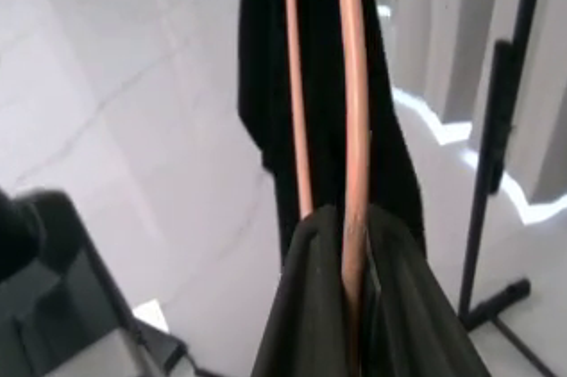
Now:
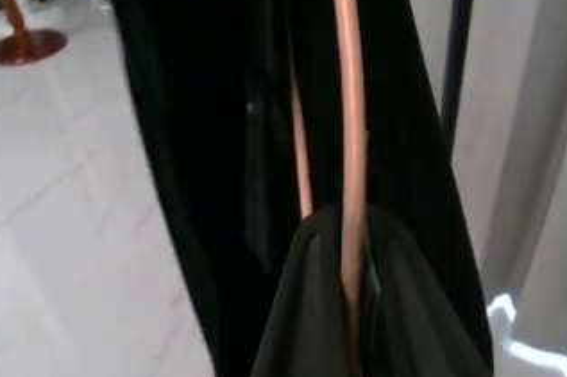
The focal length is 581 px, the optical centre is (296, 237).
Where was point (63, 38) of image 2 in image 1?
out of view
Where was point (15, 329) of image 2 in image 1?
[114, 196]
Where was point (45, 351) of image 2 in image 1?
[140, 216]
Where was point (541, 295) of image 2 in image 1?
out of view
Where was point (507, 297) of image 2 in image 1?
out of view
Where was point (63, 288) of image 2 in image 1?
[157, 163]
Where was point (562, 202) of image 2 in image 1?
out of view
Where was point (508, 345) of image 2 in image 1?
out of view
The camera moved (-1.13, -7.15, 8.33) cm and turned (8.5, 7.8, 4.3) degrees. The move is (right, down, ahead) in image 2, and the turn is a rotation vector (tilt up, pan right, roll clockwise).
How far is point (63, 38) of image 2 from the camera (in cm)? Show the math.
Same point in image 1: out of view, so can't triangulate
Depth ~ 276.8 cm
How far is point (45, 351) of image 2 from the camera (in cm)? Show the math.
Same point in image 1: (140, 216)
Lens distortion: small
Corrected for the turn = (140, 216) rotated by (-8.5, -7.8, -4.3) degrees = (52, 319)
Shift in y = 319 - 351 = -32 px
Pixels from centre = 319 - 237 = 82 px
Depth = (focal length * move down - pixels from centre * move ahead) / shift = (581 * (-7.15) - 82 * 8.33) / (-32) = (-4154.15 - 683.06) / (-32) = -4837.21 / (-32) = 151.2 cm
